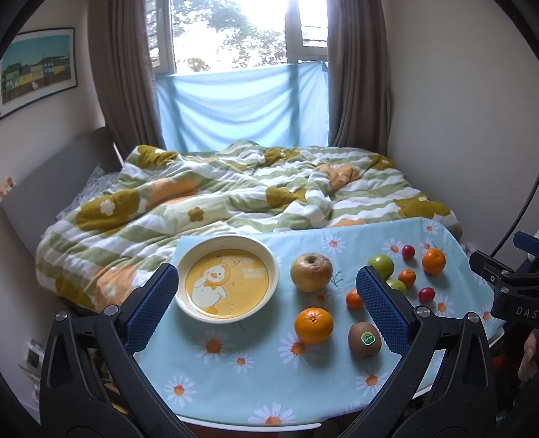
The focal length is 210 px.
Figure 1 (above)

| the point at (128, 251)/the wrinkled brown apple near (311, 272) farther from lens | The point at (128, 251). |
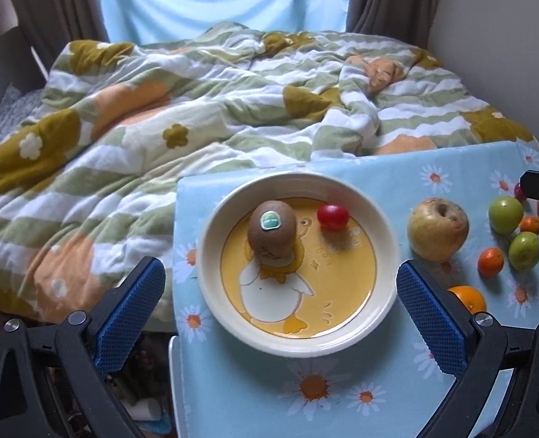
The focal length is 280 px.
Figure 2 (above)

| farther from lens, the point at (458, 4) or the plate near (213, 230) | The point at (458, 4). |
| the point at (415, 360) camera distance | 22.4cm. |
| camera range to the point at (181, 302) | 26.6cm. |
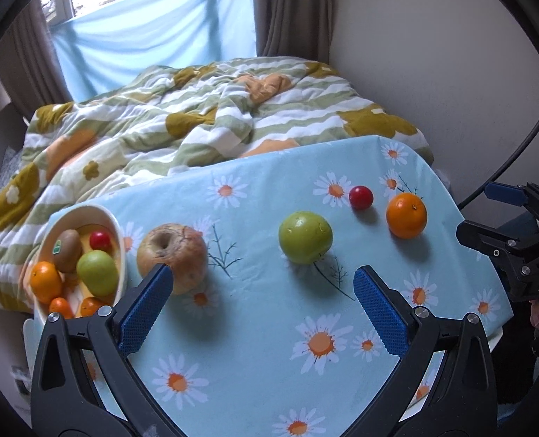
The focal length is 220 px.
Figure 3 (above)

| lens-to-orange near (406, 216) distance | 21.6cm. |
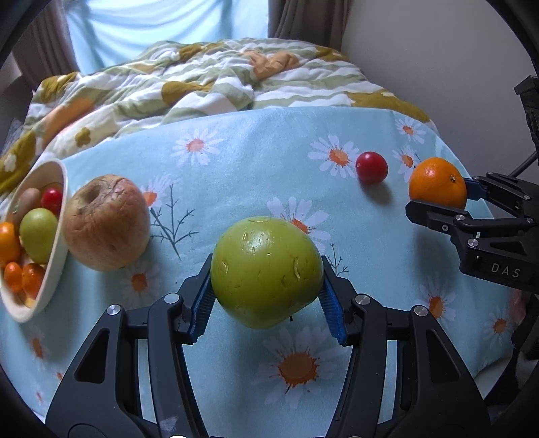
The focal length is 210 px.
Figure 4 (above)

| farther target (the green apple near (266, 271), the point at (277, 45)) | The point at (277, 45). |
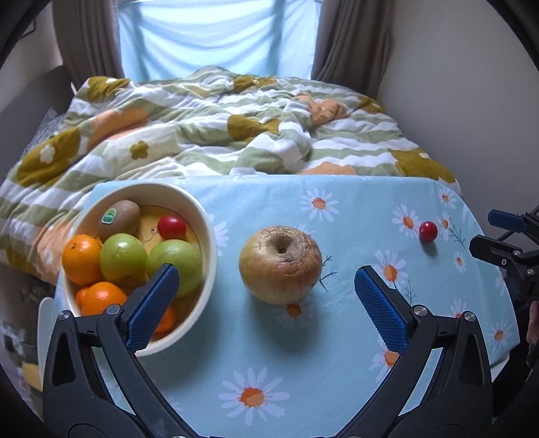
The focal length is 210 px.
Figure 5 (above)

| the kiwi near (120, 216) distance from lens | 18.7cm. |
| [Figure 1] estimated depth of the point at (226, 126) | 146.8cm. |
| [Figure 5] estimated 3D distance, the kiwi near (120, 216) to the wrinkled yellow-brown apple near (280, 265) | 18.0cm. |
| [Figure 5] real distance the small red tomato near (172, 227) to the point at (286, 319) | 14.8cm. |
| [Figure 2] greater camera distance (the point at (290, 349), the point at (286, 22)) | The point at (286, 22). |
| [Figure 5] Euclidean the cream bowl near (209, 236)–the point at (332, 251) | 13.8cm. |
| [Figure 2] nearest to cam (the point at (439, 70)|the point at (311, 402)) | The point at (311, 402). |
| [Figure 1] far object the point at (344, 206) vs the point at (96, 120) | The point at (96, 120). |
